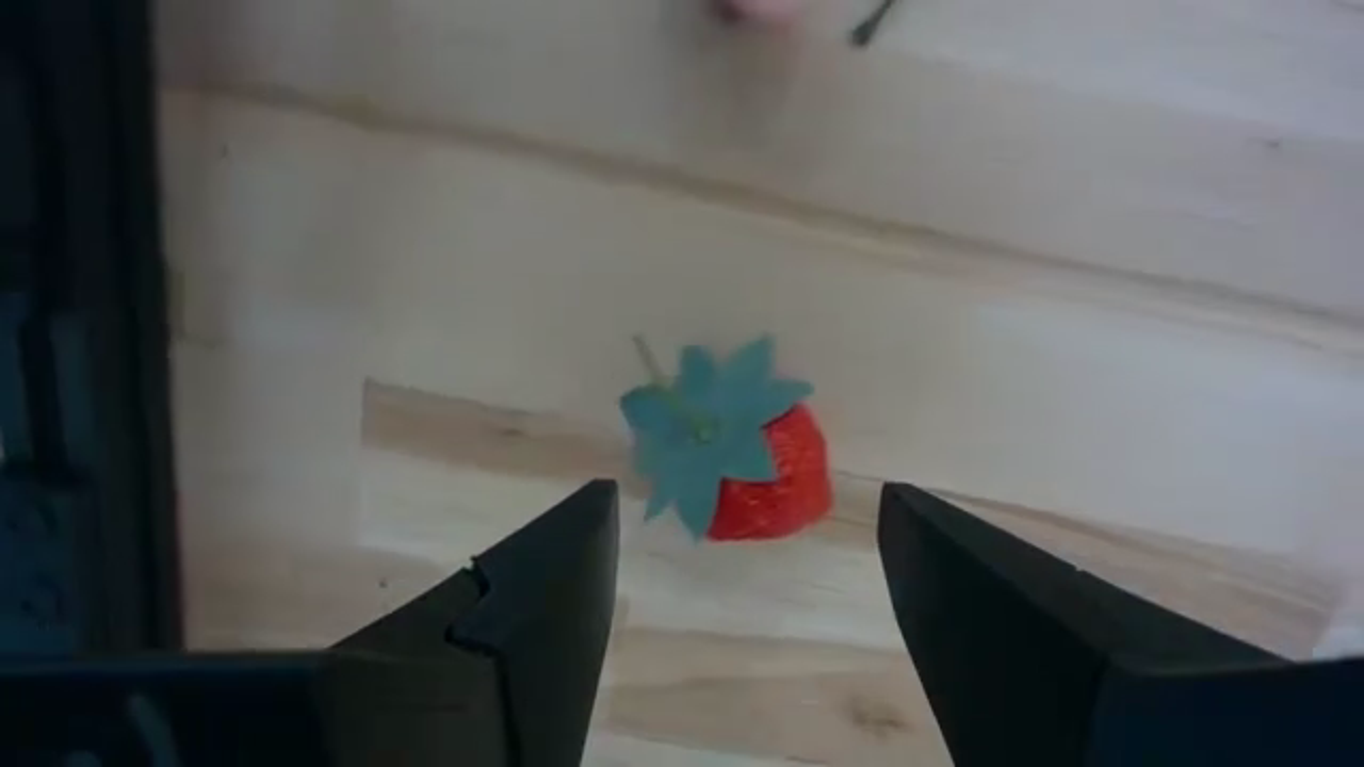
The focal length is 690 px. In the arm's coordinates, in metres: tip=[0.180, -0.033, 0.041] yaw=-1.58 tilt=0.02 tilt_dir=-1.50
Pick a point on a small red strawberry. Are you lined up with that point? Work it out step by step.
Small red strawberry: at (744, 461)
Spot straight below the gripper: (729, 404)
Error right in the image ≈ 0.003 m
Error up in the image ≈ -0.011 m
Image right, in the arm's axes = (cos(yaw), sin(yaw)) = (cos(-1.58), sin(-1.58)) = (-0.009, -1.000)
Image up, in the arm's axes = (-sin(yaw), cos(yaw)) = (1.000, -0.009)
Move = error right × image right + error up × image up = 0.003 × (-0.009, -1.000) + (-0.011) × (1.000, -0.009) = (-0.011, -0.003) m
New position = tip + move = (0.180, -0.033) + (-0.011, -0.003) = (0.169, -0.036) m
Distance to move = √((-0.011)² + (-0.003)²) = 0.011 m
Lined up (within 0.02 m)? 0.011 < 0.02, so yes
